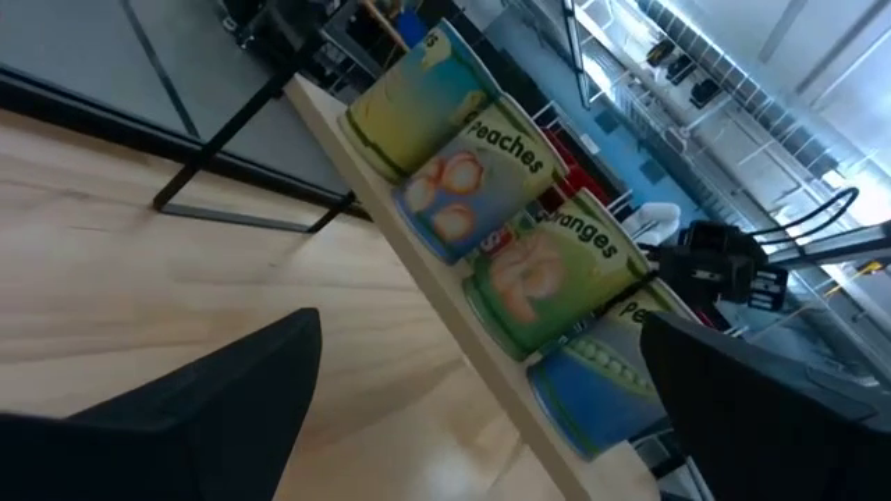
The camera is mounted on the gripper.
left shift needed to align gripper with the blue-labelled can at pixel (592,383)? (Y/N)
N
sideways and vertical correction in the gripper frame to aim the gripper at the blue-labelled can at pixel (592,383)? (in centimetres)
right by 7 and down by 10
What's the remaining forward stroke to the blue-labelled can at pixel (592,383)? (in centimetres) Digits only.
12
